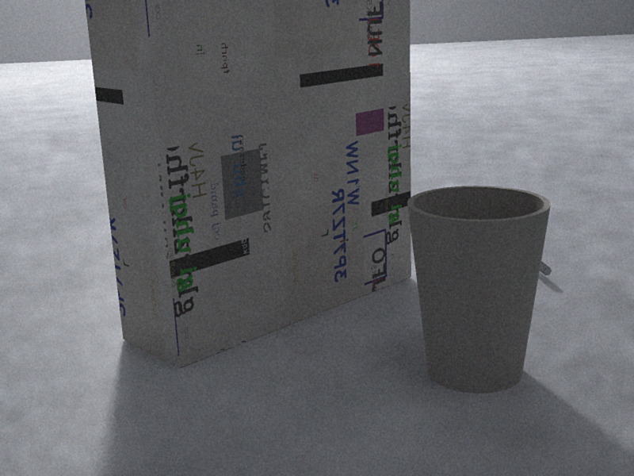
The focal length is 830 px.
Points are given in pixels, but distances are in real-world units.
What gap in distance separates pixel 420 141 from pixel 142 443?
2.418ft

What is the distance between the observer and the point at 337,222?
0.505m

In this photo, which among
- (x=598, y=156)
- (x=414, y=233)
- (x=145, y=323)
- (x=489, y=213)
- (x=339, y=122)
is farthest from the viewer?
(x=598, y=156)

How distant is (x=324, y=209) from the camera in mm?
495

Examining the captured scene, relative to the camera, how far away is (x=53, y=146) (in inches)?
43.73

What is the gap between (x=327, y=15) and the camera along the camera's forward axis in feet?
1.535

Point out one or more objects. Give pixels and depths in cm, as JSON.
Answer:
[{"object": "cup", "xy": [477, 281], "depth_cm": 38.0}]

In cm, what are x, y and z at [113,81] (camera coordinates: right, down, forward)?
(-10.4, -8.0, 42.4)

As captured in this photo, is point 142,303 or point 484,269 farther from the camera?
point 142,303

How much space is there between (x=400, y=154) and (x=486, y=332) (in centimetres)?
17.6

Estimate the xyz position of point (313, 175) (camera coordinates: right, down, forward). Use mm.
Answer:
(-2, -36, 484)

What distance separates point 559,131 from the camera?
1079 millimetres

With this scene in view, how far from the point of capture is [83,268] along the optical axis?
2.004ft

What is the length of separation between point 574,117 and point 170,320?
0.895 meters

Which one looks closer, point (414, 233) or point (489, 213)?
point (414, 233)

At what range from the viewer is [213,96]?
16.70 inches

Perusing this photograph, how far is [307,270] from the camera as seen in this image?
49.5 centimetres

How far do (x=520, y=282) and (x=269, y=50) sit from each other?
7.07 inches
